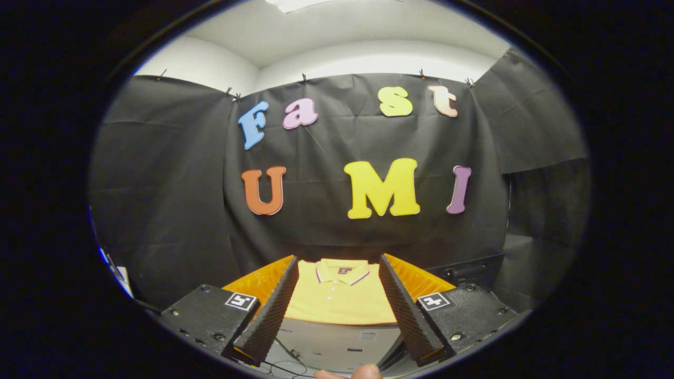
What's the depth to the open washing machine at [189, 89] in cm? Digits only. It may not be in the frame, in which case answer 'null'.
null

What's the z-distance of the collar from the camera in cm? Digits only. It may not be in the frame, in which case answer 'null'.
46.3

What distance is the point at [233, 127] from the camera at in cm? Digits only.
95.4

Report the point-to-point distance between the point at [372, 261] and the point at [313, 139]. Answer in cm. Digits only.
82.6

Find a black cloth wall. Give the pixel, then the depth in cm. It may not be in the frame, in which case answer 'null'.
[337, 221], 85.6 cm

